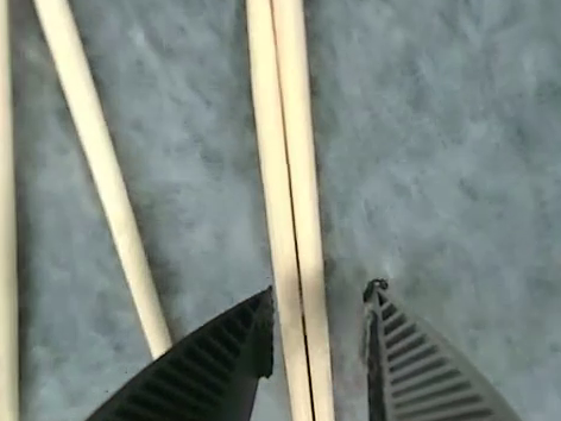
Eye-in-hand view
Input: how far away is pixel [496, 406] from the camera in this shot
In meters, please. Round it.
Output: About 0.09 m.
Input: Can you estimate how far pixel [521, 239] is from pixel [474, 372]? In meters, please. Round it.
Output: About 0.04 m.
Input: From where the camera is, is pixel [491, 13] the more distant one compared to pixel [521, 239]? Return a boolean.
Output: False
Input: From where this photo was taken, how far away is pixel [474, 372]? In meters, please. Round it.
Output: About 0.10 m.
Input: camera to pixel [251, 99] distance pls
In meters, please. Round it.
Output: About 0.11 m.
